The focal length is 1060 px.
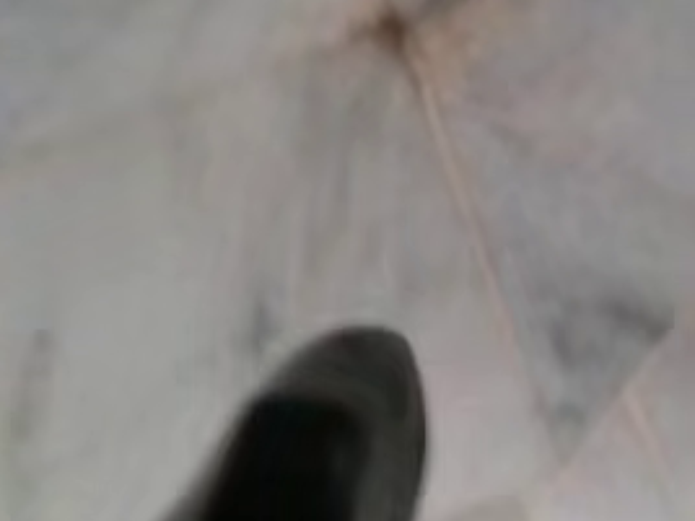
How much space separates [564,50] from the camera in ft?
2.167

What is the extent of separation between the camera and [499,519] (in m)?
0.674

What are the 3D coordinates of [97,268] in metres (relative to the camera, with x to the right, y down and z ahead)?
(-0.165, 0.006, 0.754)

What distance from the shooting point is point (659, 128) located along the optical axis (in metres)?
0.643

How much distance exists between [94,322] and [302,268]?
0.496 ft

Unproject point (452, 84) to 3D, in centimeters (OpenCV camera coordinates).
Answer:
(6.7, -11.1, 68.0)

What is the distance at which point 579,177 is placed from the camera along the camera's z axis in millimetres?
658

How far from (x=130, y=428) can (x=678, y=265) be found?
1.244 feet

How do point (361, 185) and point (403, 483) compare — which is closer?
point (403, 483)

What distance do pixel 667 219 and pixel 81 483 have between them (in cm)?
43.3

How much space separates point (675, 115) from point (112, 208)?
375 millimetres

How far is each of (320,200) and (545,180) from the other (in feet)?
0.482

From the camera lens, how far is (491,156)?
67.4 centimetres

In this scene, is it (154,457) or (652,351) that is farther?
(154,457)

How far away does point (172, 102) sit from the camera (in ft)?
2.413

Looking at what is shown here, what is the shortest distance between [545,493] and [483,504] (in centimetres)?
4.1

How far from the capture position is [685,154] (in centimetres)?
63.8

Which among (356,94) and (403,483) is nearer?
(403,483)

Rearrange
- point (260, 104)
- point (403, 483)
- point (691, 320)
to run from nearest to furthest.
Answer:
1. point (403, 483)
2. point (691, 320)
3. point (260, 104)

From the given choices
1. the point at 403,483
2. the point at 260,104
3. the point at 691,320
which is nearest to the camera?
the point at 403,483

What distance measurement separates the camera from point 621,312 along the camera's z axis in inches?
25.60

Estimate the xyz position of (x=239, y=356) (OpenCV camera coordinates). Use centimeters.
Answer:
(-6.9, 6.4, 72.3)

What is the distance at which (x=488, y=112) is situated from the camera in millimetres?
674
